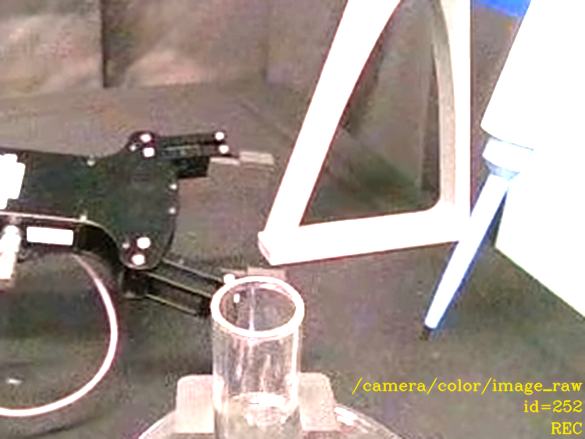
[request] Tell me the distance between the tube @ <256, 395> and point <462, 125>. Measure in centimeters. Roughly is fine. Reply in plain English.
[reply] A straight line from the tube @ <256, 395> to point <462, 125> would be 44 cm long.
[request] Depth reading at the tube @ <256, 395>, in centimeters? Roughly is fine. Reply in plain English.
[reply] Looking through the camera, the tube @ <256, 395> is about 14 cm away.
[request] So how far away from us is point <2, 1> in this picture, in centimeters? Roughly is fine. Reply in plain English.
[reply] The camera depth at point <2, 1> is 70 cm.
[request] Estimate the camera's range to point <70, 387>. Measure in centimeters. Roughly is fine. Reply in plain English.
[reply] The camera sees point <70, 387> at a depth of 41 cm.
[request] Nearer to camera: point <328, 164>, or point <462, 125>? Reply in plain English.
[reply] Point <328, 164> and point <462, 125> differ in depth, and the closer of them is point <462, 125>.
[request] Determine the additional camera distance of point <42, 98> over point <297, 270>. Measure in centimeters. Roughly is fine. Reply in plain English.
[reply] Behind point <297, 270>, at a greater camera distance, sits point <42, 98>, by 22 cm.
